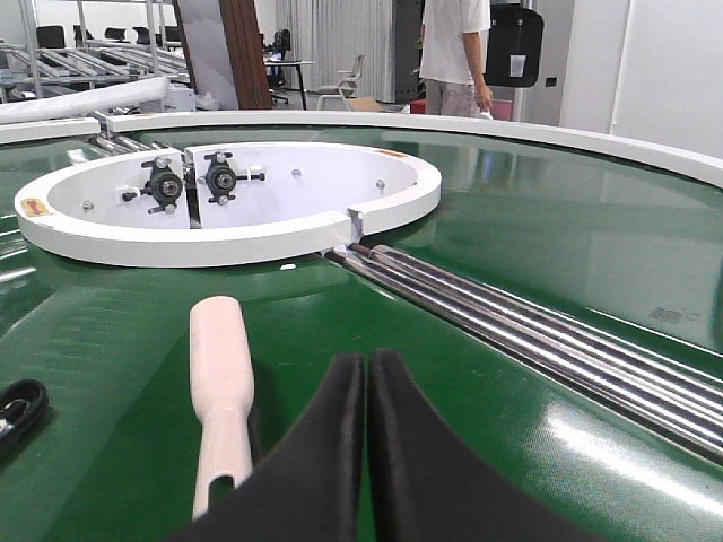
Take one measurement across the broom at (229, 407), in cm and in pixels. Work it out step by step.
True size ≈ 3.3 cm
Endpoints: (193, 407), (251, 407)
Size in pixels = 251 - 193 = 58 px
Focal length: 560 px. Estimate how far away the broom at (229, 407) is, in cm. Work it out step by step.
Depth = focal length * true size / size in pixels = 560 * 3.3 / 58 = 31.9 cm
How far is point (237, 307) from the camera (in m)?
0.430
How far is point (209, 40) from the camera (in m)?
2.121
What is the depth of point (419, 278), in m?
0.625
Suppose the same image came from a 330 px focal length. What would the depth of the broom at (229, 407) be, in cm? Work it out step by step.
Depth = focal length * true size / size in pixels = 330 * 3.3 / 58 = 18.8 cm
